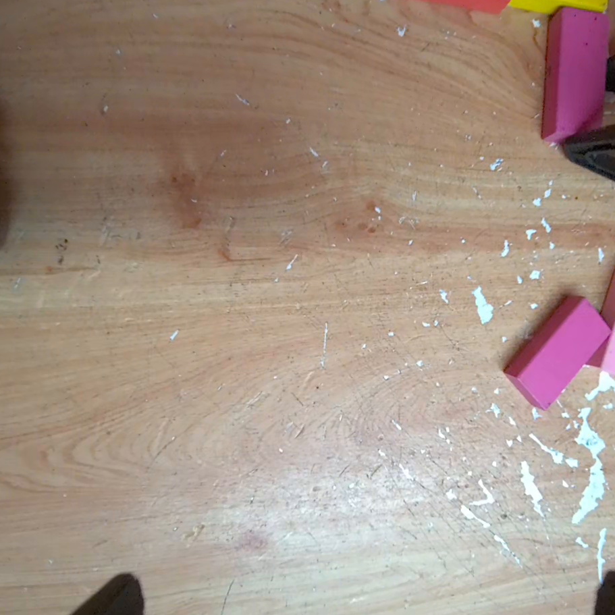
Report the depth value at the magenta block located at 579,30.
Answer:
That's 240 millimeters.
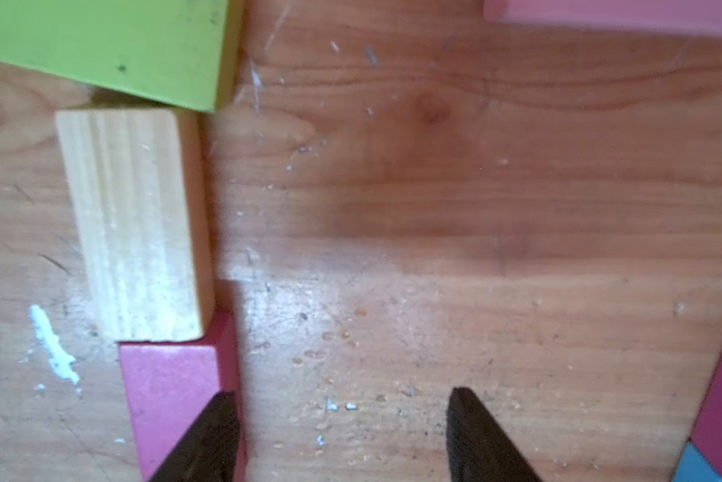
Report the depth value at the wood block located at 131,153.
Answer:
That's 101 millimeters.
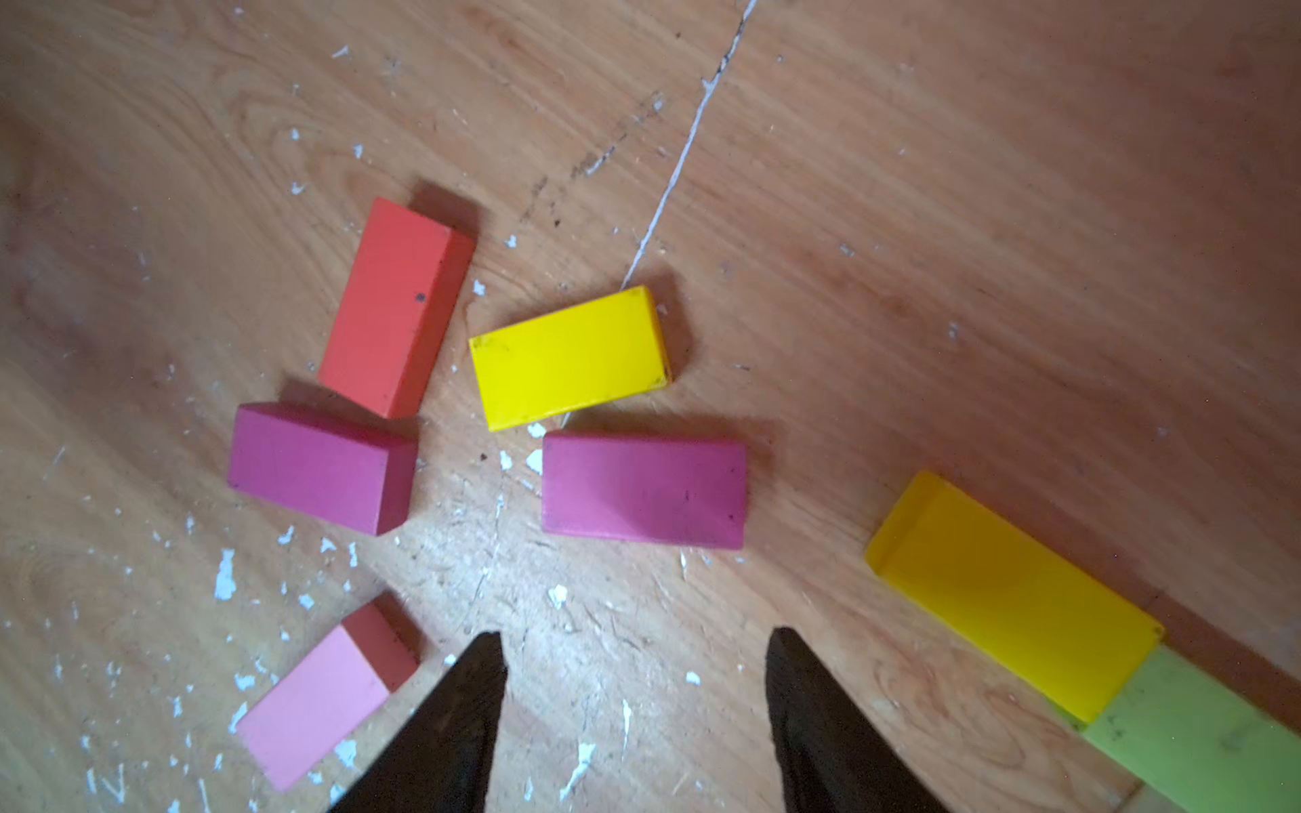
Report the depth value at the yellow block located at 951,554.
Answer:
That's 121 millimeters.
